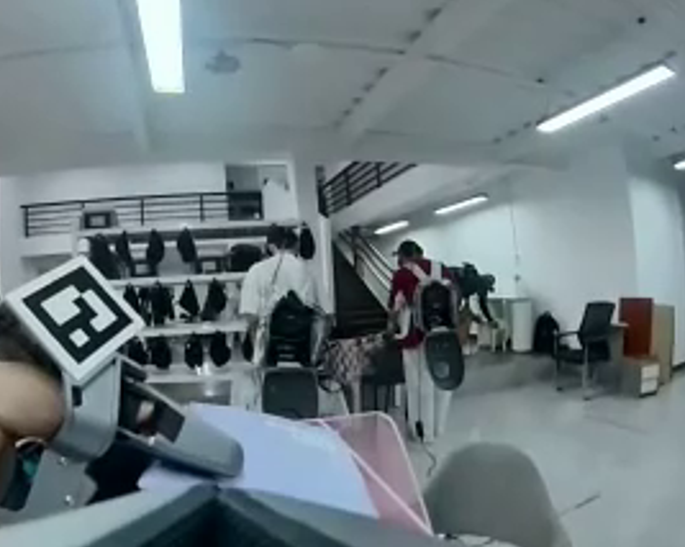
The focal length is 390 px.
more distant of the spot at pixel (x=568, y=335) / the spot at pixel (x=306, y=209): The spot at pixel (x=568, y=335)
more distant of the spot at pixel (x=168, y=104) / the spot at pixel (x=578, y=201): The spot at pixel (x=578, y=201)
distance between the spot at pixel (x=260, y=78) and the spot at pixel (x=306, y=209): 1.30 meters
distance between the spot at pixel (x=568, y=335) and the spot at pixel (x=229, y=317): 3.94 meters
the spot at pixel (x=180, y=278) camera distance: 2.82 meters
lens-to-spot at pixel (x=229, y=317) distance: 2.93 meters
